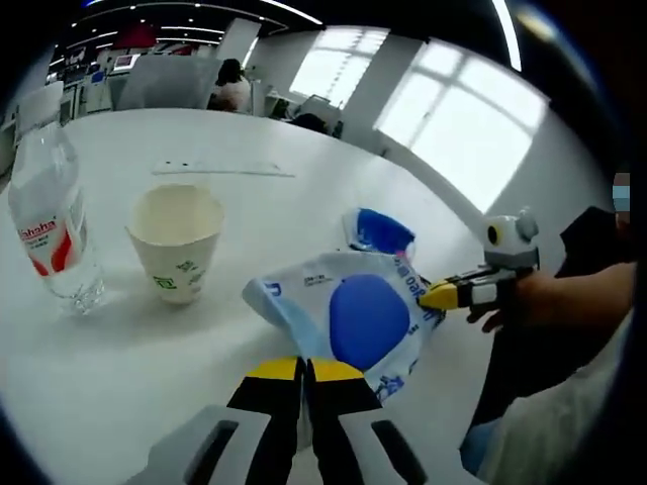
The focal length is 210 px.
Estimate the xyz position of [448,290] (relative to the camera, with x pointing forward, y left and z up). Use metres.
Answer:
(0.204, -0.147, -0.043)

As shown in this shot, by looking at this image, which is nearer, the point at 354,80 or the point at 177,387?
the point at 177,387

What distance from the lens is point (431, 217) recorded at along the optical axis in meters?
0.630

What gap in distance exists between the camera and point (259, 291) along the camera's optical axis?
0.399 ft

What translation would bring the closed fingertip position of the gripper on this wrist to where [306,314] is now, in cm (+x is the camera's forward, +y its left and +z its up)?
(0.4, 0.3, 1.2)

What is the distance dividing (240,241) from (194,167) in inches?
7.51

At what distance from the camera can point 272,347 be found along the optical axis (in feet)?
0.567

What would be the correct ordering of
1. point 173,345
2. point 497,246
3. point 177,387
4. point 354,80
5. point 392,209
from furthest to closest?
point 354,80 → point 392,209 → point 497,246 → point 173,345 → point 177,387

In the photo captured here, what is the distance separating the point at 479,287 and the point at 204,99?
107.5cm

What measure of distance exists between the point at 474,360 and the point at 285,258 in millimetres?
352

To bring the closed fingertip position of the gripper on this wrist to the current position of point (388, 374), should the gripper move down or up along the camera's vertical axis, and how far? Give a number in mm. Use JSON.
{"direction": "down", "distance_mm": 48}

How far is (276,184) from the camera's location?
1.181ft

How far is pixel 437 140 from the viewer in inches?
75.34

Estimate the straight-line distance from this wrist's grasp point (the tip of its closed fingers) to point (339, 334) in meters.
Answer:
0.019

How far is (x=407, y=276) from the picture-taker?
0.240m

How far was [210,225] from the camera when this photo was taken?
0.164m

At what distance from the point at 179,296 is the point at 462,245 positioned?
0.784 m

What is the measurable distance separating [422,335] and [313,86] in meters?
4.117

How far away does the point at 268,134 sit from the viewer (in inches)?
21.34

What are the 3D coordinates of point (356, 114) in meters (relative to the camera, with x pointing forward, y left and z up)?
(2.575, -0.572, 1.955)

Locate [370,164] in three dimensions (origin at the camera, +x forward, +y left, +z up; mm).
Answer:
(747, -205, 332)

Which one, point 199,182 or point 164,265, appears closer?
point 164,265

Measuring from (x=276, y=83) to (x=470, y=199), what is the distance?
3930mm

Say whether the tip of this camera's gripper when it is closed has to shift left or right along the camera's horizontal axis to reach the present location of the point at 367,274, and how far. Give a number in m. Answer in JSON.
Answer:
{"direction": "right", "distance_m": 0.047}

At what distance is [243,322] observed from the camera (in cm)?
17.7

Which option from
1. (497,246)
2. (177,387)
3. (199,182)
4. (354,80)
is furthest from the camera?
(354,80)

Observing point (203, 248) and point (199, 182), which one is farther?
point (199, 182)
